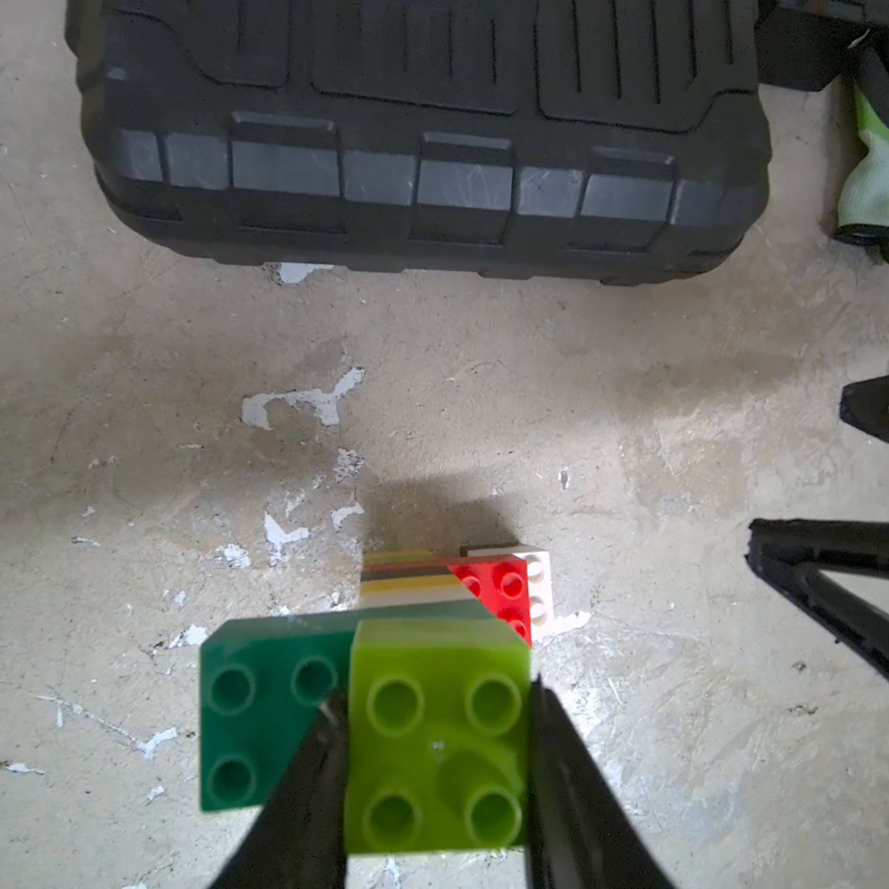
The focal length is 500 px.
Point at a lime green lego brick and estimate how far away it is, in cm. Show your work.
Position in the image: (437, 782)
Opposite edges: (350, 734), (526, 738)
Size in the image = √((526 − 350)² + (738 − 734)²) = 176 px
True size ≈ 2.9 cm
Depth = focal length × true size ÷ size in the image = 500 × 2.9 ÷ 176 = 8.2 cm
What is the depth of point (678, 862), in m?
0.249
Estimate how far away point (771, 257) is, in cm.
29.5
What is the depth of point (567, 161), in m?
0.192
